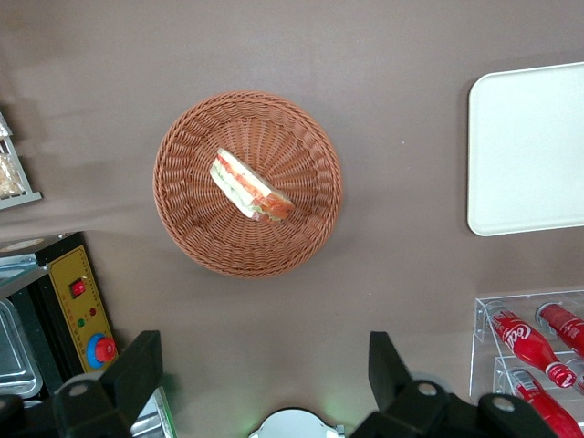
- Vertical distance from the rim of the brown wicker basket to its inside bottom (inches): 1.8
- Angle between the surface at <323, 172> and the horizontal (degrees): 56
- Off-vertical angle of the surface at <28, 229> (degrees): 90
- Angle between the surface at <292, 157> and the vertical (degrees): 89
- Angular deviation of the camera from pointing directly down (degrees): 15
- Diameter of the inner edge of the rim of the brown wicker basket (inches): 10.8
